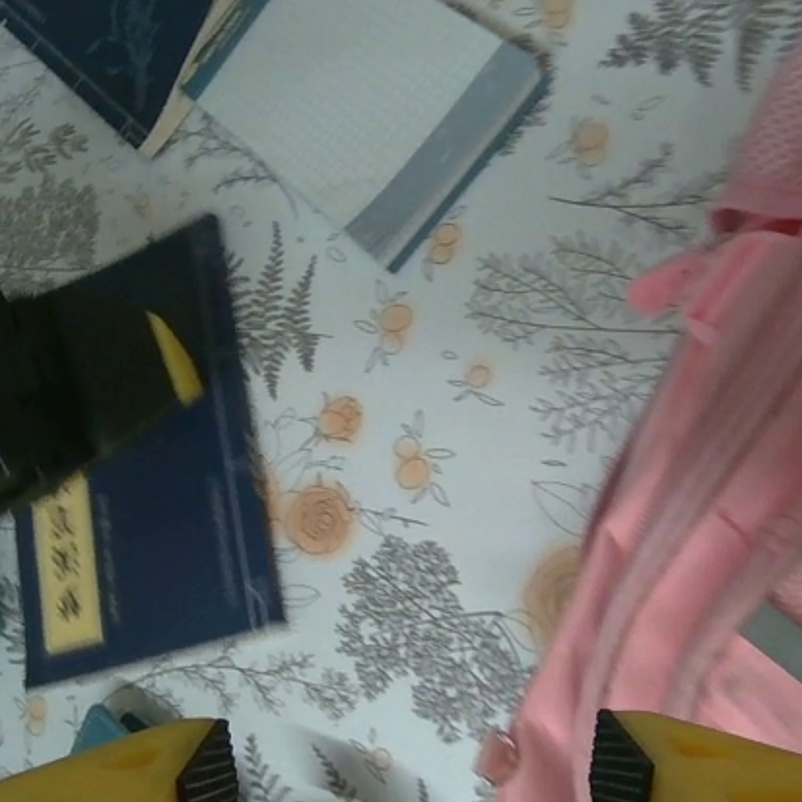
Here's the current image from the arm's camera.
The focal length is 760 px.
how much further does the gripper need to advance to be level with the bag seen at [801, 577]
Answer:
about 2.5 in
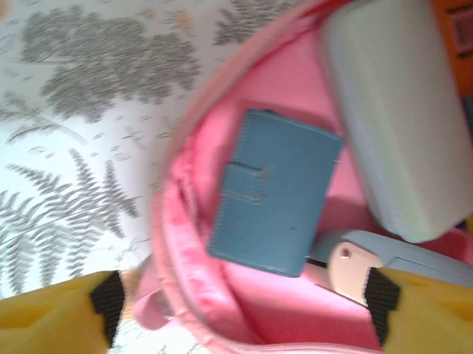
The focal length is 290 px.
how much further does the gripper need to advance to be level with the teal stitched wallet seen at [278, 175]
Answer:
about 4.2 in
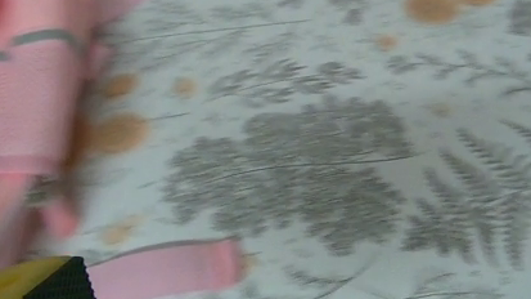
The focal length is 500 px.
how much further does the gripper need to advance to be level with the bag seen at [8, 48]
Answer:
about 8.3 in
